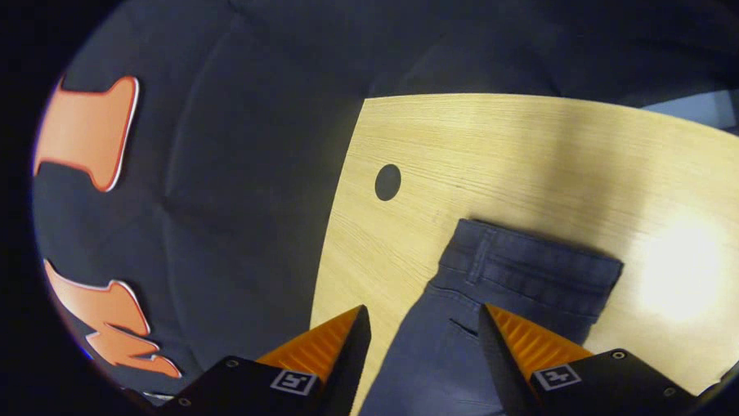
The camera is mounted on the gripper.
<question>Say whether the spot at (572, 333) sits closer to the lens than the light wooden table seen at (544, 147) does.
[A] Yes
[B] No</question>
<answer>A</answer>
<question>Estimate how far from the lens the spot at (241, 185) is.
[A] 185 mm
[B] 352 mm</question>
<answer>B</answer>
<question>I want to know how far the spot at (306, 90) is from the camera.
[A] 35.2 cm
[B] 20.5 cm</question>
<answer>A</answer>
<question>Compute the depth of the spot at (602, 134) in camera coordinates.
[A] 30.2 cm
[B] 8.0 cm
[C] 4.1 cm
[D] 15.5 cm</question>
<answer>D</answer>
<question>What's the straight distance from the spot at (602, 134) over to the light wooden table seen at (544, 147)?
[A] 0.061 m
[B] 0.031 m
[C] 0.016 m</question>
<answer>A</answer>
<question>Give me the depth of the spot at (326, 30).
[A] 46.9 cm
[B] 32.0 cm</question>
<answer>B</answer>
